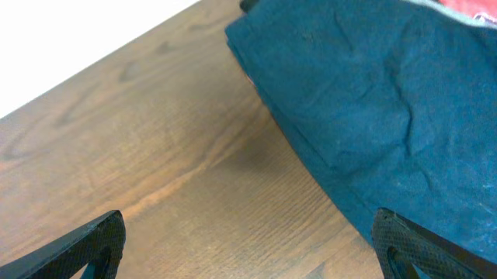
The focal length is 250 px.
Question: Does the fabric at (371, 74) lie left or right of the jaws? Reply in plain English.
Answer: The side of the gripper that the fabric at (371, 74) is on is the right.

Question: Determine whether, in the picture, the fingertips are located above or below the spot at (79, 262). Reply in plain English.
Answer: In the picture, the fingertips are above the spot at (79, 262).

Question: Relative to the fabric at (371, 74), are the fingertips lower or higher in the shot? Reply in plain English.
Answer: The fingertips are lower in the shot.

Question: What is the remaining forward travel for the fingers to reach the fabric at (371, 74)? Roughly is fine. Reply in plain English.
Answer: In the pointing direction, the distance still to close between the jaws and the fabric at (371, 74) is 29 cm.

